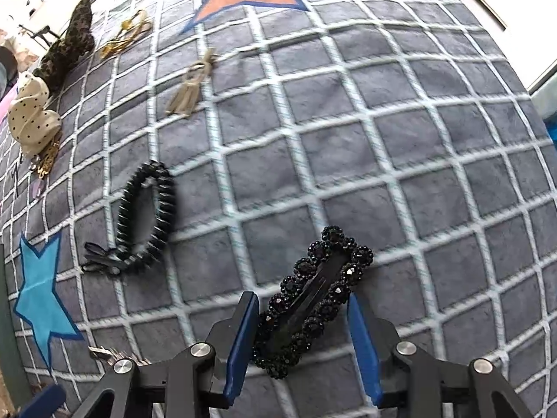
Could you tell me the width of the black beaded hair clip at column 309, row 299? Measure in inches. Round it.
about 1 in
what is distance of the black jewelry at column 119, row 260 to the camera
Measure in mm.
about 134 mm
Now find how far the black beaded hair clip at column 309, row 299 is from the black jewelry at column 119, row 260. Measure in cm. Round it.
about 12 cm
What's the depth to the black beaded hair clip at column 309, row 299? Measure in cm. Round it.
about 12 cm
